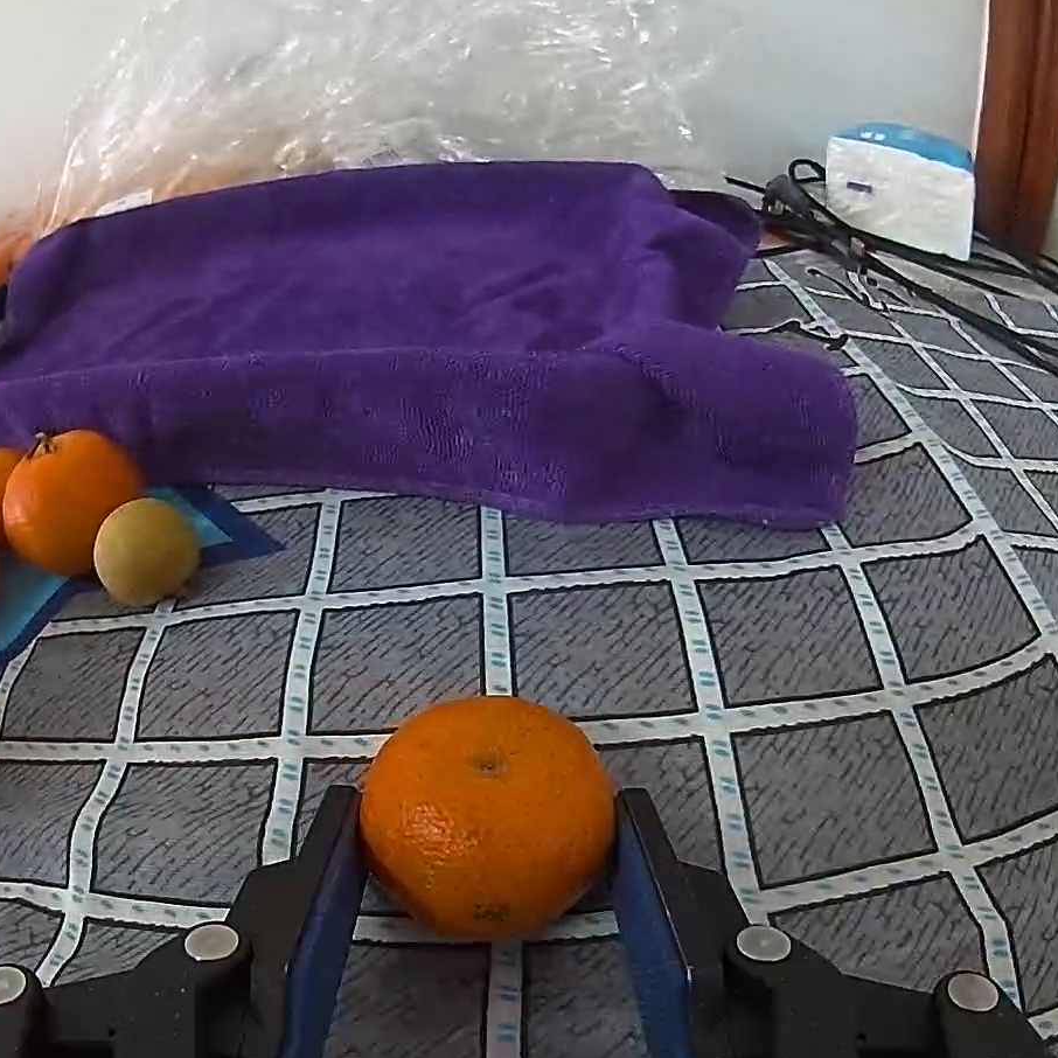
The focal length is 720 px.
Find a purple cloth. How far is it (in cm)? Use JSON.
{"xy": [528, 410], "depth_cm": 16.5}
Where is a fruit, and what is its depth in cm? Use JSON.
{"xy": [488, 800], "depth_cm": 10.1}
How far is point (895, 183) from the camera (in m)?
0.294
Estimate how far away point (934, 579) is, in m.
0.148
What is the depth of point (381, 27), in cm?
33.2
